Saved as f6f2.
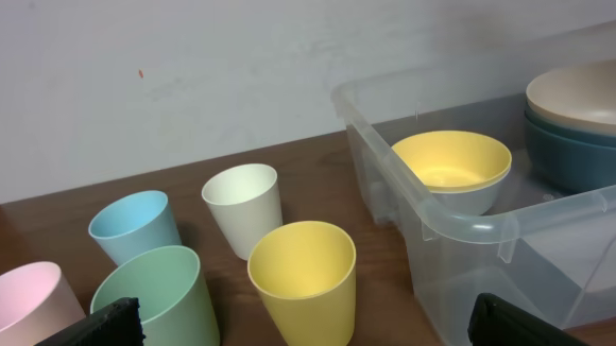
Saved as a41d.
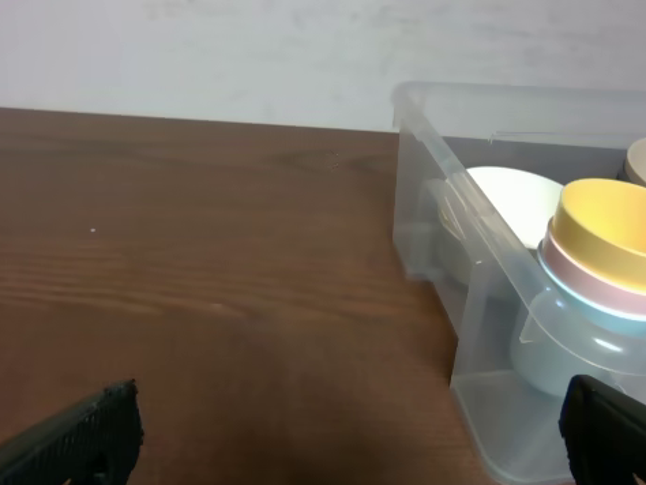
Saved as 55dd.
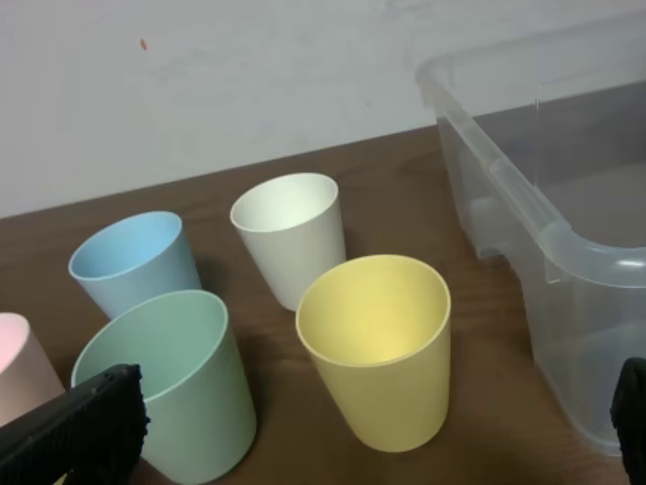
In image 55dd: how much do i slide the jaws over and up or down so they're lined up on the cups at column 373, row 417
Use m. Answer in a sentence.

The planar move that aligns the end effector with the cups at column 373, row 417 is 0.003 m to the right and 0.120 m down.

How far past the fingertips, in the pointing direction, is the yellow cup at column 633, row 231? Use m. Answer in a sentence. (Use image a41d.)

Along where the gripper points, the separation between its tips and the yellow cup at column 633, row 231 is 0.147 m.

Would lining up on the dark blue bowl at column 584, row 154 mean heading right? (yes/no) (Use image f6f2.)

Yes

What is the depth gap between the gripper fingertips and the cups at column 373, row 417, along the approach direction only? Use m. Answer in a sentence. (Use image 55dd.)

The along-axis distance from the fingertips to the cups at column 373, row 417 works out to 0.098 m.

